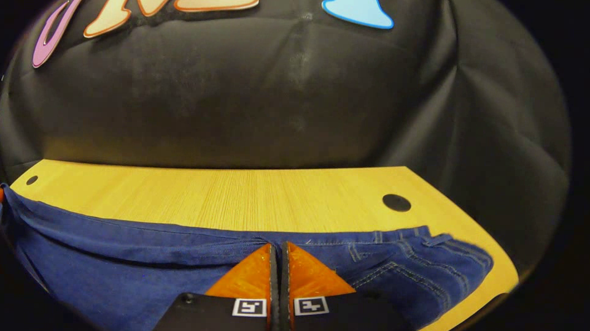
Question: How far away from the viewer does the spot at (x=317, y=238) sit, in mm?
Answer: 212 mm or so.

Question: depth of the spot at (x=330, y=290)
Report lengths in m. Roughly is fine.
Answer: The spot at (x=330, y=290) sits about 0.08 m away.

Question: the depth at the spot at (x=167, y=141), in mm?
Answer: The camera is 288 mm from the spot at (x=167, y=141).

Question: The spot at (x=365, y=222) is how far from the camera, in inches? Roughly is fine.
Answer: Roughly 10 in.

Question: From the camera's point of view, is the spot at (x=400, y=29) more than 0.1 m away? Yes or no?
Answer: yes

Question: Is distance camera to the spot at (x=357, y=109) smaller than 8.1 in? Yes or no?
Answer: no

